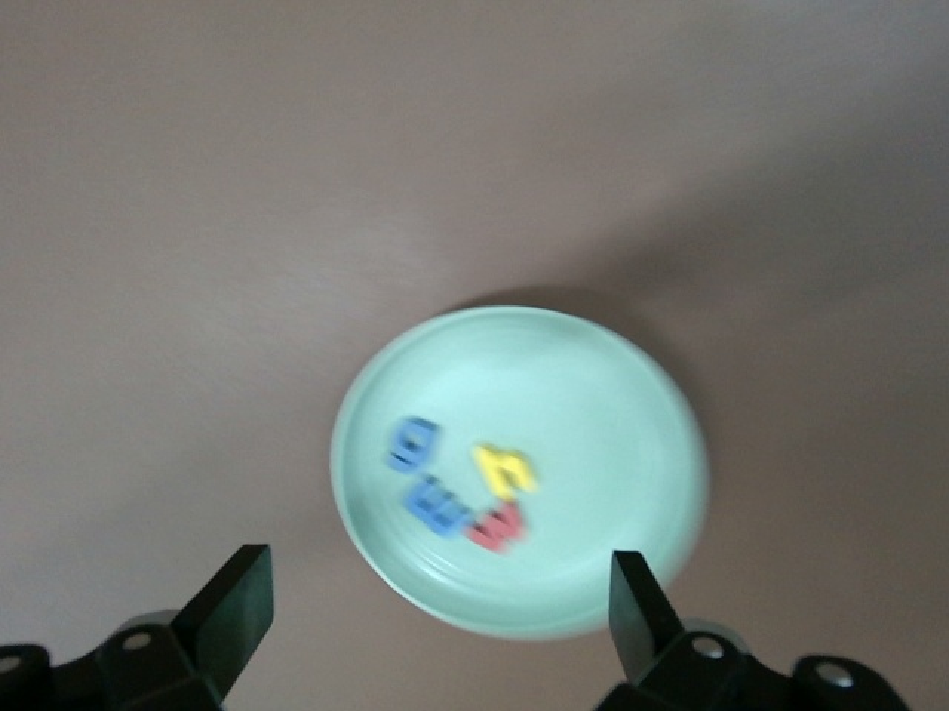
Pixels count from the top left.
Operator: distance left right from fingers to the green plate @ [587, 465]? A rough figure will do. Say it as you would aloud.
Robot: right by three inches
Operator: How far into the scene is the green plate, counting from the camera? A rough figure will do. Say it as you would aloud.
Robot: thirteen inches
